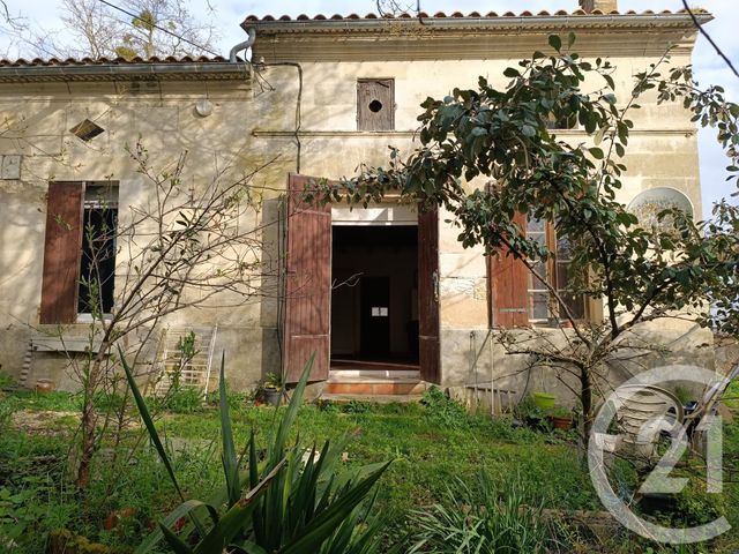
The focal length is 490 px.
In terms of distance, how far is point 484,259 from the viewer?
20.9 ft

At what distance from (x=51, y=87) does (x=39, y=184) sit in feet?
4.47

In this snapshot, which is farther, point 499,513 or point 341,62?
point 341,62

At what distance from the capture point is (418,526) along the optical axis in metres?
2.51

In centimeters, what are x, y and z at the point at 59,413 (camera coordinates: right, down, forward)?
(-327, 144, 517)

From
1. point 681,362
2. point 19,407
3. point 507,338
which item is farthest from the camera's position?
point 681,362

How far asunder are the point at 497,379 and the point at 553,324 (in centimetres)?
112

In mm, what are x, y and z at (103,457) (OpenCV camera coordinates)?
(-1542, 1047, 2836)

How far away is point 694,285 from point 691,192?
16.7 ft

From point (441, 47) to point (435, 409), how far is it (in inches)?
187

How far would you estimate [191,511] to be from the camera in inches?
66.7

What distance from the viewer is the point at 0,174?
6703mm

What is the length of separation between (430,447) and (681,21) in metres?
6.21

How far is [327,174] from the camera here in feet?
21.7

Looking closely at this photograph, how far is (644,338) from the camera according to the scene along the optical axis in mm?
6148

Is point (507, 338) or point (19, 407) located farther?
point (19, 407)

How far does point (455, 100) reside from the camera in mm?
2125

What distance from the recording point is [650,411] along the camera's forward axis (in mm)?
2854

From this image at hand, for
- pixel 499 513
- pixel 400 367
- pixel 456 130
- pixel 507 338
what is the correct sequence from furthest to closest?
pixel 400 367 > pixel 507 338 > pixel 499 513 > pixel 456 130

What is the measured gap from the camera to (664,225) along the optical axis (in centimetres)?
604

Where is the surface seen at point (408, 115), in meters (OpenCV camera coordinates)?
(0.53, -2.19, 6.64)

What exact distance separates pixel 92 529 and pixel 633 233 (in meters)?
2.95

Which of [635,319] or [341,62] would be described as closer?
[635,319]
